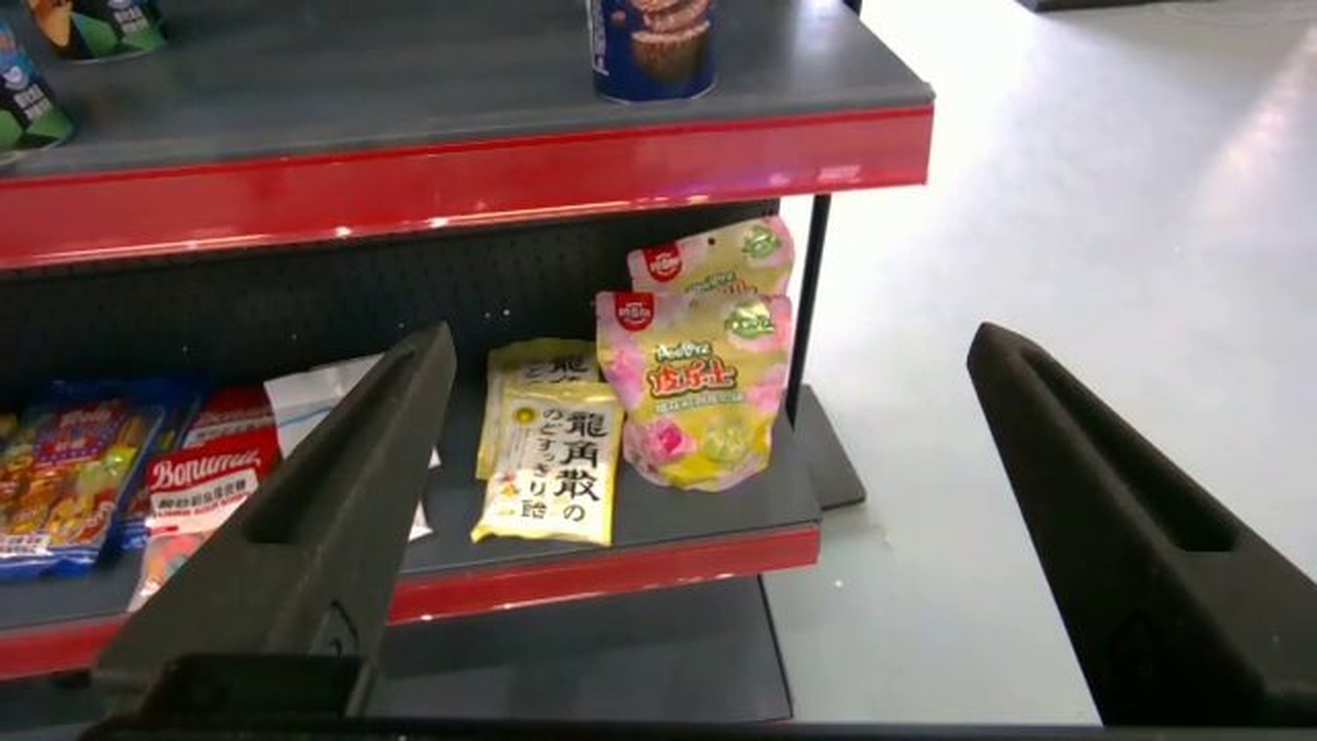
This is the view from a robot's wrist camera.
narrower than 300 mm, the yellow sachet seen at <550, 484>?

Yes.

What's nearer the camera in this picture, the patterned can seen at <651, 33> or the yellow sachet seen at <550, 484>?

The patterned can.

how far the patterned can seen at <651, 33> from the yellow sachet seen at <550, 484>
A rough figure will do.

0.45 m.

